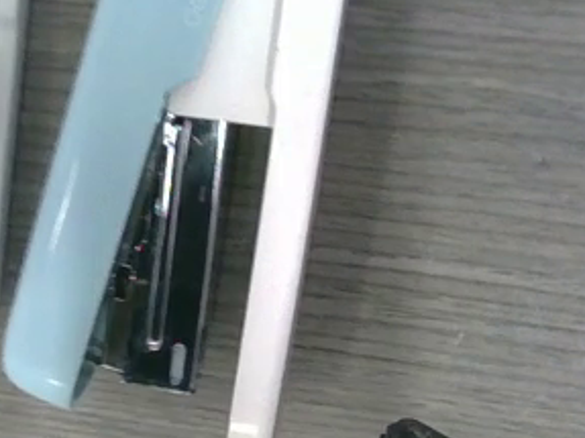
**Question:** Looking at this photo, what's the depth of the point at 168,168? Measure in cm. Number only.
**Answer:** 15.6

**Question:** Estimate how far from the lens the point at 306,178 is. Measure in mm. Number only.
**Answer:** 153

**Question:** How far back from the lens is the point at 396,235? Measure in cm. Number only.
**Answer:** 18.2

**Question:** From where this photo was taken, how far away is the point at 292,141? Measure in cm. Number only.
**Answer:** 15.2

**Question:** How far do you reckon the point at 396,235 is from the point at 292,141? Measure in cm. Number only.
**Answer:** 4.0

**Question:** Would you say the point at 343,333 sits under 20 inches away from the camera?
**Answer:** Yes.

